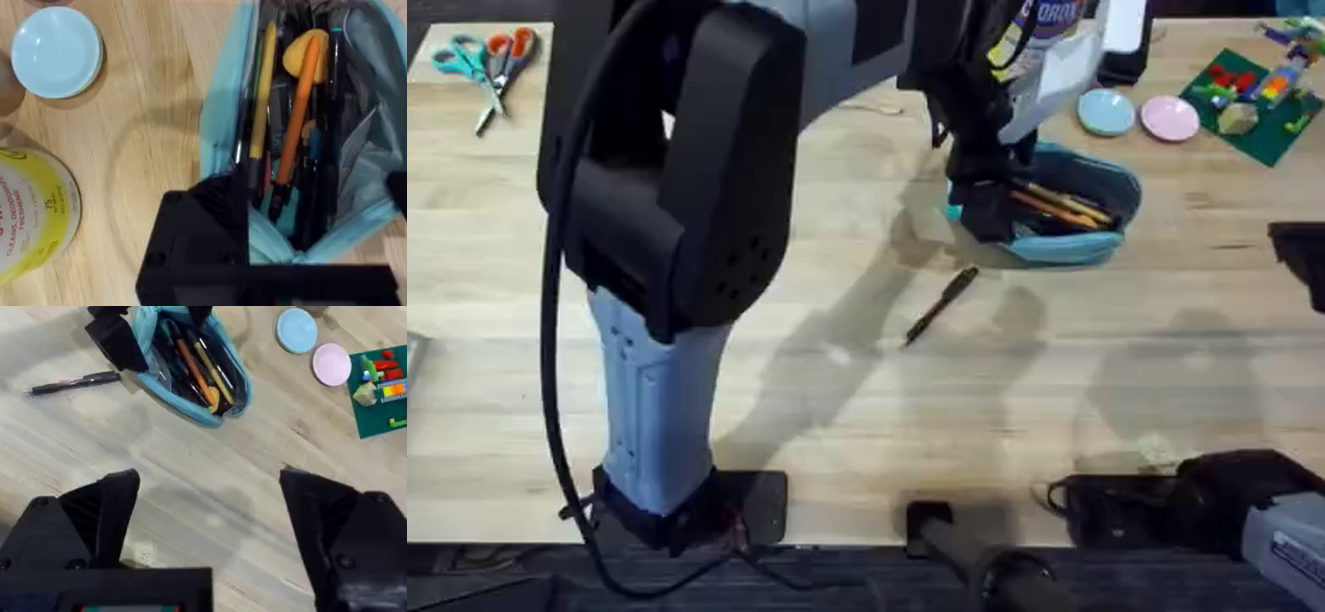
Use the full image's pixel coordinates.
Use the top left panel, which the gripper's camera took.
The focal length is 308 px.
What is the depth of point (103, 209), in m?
0.274
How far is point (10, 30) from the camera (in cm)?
28.2
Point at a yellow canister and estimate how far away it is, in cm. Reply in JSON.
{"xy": [14, 212], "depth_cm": 20.2}
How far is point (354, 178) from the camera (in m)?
0.200
